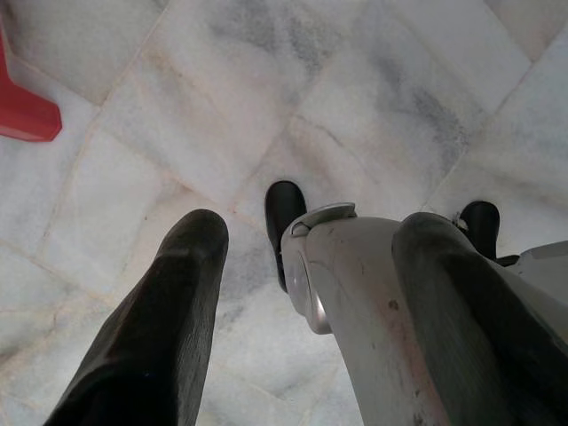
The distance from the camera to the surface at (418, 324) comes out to 89 mm.
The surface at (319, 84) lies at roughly 607 mm from the camera.
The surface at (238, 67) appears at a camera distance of 599 mm.
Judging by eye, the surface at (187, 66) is 596 mm from the camera.
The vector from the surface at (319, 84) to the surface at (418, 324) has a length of 573 mm.
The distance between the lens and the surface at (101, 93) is 597 mm.
